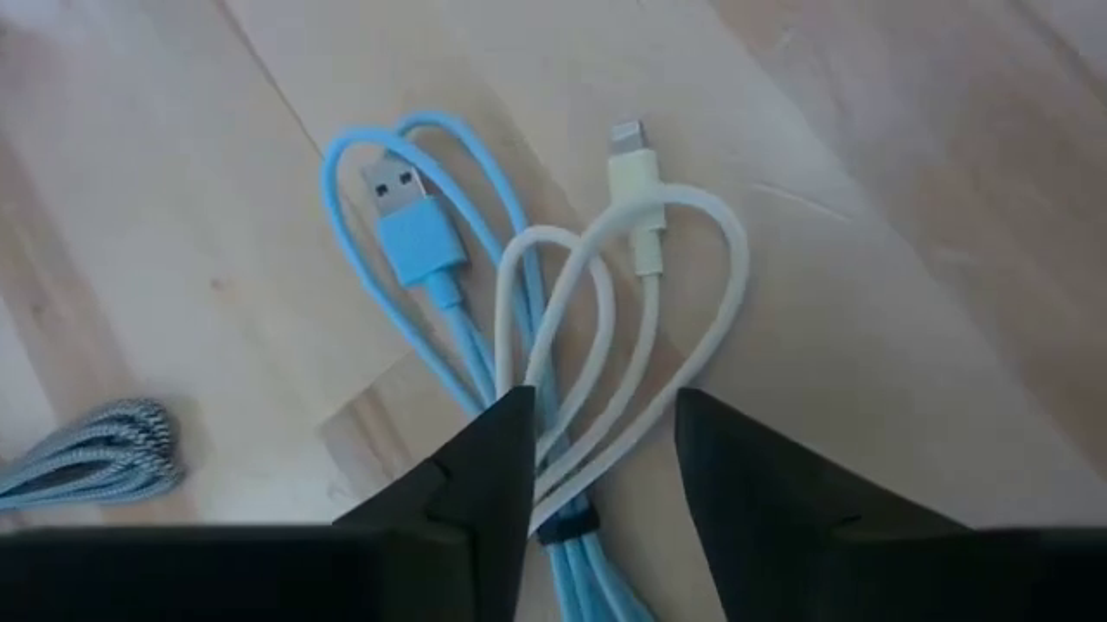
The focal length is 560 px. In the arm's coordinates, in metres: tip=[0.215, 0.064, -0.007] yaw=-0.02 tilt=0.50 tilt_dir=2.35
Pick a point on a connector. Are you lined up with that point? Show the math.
Connector: at (417, 234)
Spot straight below the gripper: (615, 402)
Offset right in the picture ≈ -0.042 m
Offset up in the picture ≈ 0.035 m
Picture right, in the arm's axes = (cos(yaw), sin(yaw)) = (cos(-0.02), sin(-0.02)) = (1.000, -0.020)
Picture up, in the arm's axes = (-sin(yaw), cos(yaw)) = (0.020, 1.000)
Move = offset right × picture right + offset up × picture up = -0.042 × (1.000, -0.020) + 0.035 × (0.020, 1.000) = (-0.041, 0.036) m
Target = tip + move = (0.215, 0.064) + (-0.041, 0.036) = (0.174, 0.100) m
Length of the move = √((-0.041)² + 0.036²) = 0.055 m
Lined up (within 0.02 m)? 0.055 ≥ 0.02, so no
